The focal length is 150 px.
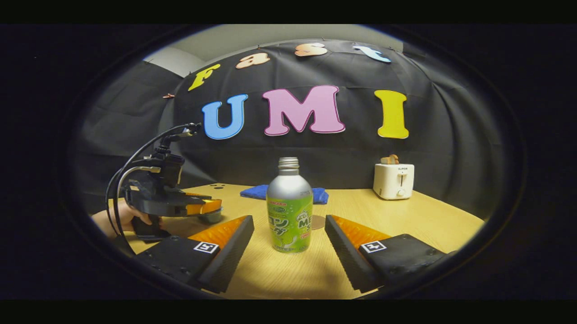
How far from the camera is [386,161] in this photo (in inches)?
18.75

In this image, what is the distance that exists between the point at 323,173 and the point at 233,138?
1.651 ft

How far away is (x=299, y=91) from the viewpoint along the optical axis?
0.576 m

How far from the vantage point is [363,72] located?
18.72 inches

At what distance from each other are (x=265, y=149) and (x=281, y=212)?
0.541 meters

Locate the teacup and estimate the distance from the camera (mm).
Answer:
[209, 217], 285 mm

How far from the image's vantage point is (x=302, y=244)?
206 millimetres

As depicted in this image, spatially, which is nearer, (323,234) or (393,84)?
(323,234)

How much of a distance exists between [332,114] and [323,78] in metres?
0.213

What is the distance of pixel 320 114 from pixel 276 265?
2.040 feet

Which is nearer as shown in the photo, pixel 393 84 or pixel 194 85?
pixel 393 84

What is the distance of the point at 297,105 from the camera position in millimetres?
595

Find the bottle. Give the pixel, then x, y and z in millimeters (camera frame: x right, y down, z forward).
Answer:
(289, 212), at (0, 69, 181)

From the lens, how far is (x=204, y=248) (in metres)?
0.069

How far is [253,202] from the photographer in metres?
0.518

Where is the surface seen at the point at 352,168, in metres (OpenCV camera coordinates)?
(0.292, 0.012, 0.620)

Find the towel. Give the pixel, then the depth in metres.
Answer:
[256,192], 0.596 metres

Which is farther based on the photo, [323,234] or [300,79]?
[300,79]

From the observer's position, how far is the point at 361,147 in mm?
583

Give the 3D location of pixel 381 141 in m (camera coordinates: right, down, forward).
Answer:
(0.421, -0.128, 0.548)
